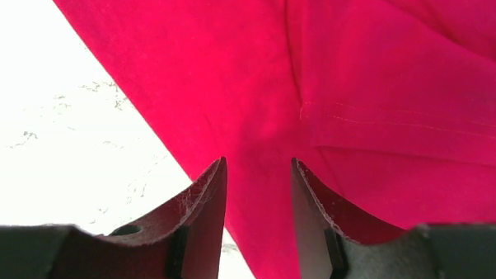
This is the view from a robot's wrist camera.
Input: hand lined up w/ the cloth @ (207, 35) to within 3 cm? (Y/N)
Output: N.
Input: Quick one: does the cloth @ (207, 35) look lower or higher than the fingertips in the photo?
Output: Higher.
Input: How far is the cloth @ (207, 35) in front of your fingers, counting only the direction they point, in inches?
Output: 2.2 in.
